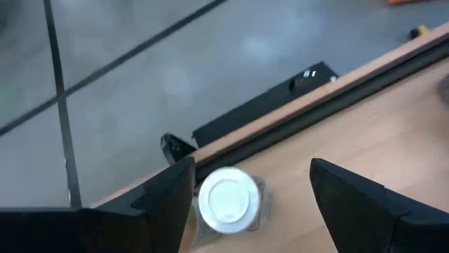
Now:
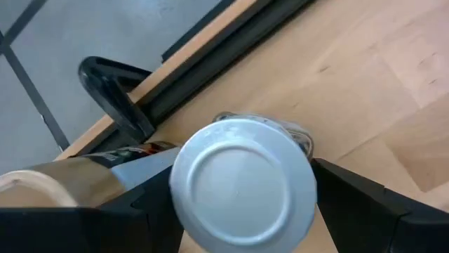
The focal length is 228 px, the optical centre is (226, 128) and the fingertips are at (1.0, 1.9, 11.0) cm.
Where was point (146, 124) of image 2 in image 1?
[193, 179]
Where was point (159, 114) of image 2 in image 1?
[201, 176]
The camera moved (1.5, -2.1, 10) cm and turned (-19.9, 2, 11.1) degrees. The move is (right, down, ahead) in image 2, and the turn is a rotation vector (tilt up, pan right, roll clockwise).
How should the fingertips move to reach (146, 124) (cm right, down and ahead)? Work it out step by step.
Same point in image 1: (193, 179)
Lens distortion: small
Corrected for the turn = (193, 179) rotated by (19.9, -2, -11.1) degrees = (188, 105)
Parallax in x = 188 - 146 = 42 px
Pixels from centre = 188 - 226 = -38 px
Depth = (focal length * move right - pixels from centre * move ahead) / parallax = (228 * 1.5 - (-38) * 10) / 42 = (342 - (-380)) / 42 = 722 / 42 = 17.2 cm
Right of the camera = (x - centre x) * depth / focal length = (146 - 226) * 17.2 / 228 = -6.0 cm
Down from the camera = (y - centre y) * depth / focal length = (124 - 128) * 17.2 / 228 = -0.3 cm
Offset = (right, down, depth) - fingertips = (-6.0, -0.3, 17.2) - (1.0, 1.9, 11.0) = (-7.0, -2.2, 6.2) cm
Would closing now pinch that exact spot? no
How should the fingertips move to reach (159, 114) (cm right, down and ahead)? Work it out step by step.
Same point in image 1: (201, 176)
Lens distortion: small
Corrected for the turn = (201, 176) rotated by (19.9, -2, -11.1) degrees = (195, 101)
Parallax in x = 195 - 159 = 36 px
Pixels from centre = 195 - 226 = -31 px
Depth = (focal length * move right - pixels from centre * move ahead) / parallax = (228 * 1.5 - (-31) * 10) / 36 = (342 - (-310)) / 36 = 652 / 36 = 18.1 cm
Right of the camera = (x - centre x) * depth / focal length = (159 - 226) * 18.1 / 228 = -5.3 cm
Down from the camera = (y - centre y) * depth / focal length = (114 - 128) * 18.1 / 228 = -1.1 cm
Offset = (right, down, depth) - fingertips = (-5.3, -1.1, 18.1) - (1.0, 1.9, 11.0) = (-6.3, -3.0, 7.1) cm
Would closing now pinch that exact spot? no
